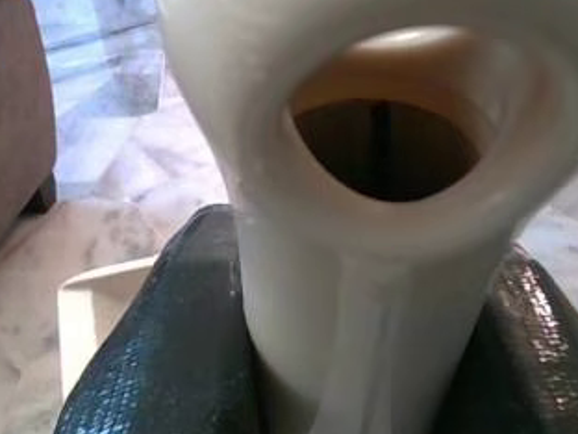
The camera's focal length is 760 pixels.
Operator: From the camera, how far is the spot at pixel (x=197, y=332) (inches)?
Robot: 2.6
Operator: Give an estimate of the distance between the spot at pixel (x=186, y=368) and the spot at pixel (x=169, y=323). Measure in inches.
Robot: 0.2
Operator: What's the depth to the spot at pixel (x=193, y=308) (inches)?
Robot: 2.7
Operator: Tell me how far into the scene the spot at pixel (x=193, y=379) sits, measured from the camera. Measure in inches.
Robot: 2.5
